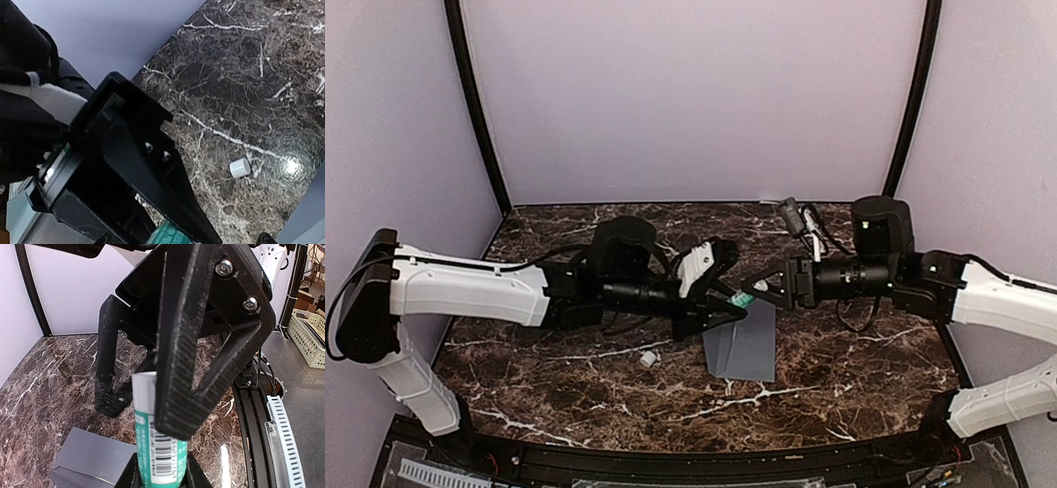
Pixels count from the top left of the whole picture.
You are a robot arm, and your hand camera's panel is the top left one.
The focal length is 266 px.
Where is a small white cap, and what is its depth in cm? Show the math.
Location: (240, 168)
Opposite edges: (230, 171), (249, 164)
Size in pixels = sqrt((249 - 230)^2 + (171 - 164)^2) = 20 px
Real size ≈ 2.8 cm
Distance = focal length * real size / size in pixels = 266 * 2.8 / 20 = 37.2 cm
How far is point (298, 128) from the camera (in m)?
0.354
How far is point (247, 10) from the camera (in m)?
0.581
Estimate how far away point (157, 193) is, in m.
0.121
